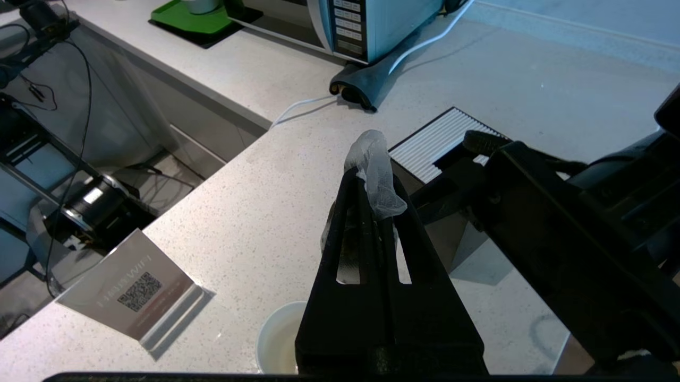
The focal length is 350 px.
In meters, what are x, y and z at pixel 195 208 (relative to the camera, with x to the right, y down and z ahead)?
(-0.252, 0.026, 0.600)

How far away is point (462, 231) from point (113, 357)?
0.48m

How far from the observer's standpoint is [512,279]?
1.560ft

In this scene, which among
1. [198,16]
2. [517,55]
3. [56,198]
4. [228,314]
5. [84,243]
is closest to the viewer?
[228,314]

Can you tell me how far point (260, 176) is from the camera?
632 mm

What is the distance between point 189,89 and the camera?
3.088ft

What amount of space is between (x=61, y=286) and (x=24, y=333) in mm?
968

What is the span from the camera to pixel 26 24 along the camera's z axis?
3.661 feet

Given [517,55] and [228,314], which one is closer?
[228,314]

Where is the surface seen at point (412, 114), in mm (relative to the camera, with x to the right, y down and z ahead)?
(145, -159, 694)

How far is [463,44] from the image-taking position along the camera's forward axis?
2.724 feet

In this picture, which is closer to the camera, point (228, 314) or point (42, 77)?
point (228, 314)

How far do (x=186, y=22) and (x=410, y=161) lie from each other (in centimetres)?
90.7

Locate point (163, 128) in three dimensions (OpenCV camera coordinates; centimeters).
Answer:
(-75.3, -27.7, 146.5)

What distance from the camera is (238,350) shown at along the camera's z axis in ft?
1.49

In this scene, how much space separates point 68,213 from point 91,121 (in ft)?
1.68

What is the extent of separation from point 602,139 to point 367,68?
0.46 meters

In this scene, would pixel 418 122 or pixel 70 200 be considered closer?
pixel 418 122

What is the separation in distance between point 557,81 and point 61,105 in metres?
1.63

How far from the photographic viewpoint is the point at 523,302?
457mm

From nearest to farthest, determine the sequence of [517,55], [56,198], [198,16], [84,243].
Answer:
[517,55]
[198,16]
[56,198]
[84,243]

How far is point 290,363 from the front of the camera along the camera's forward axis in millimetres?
371

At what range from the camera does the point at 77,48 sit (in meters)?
1.23
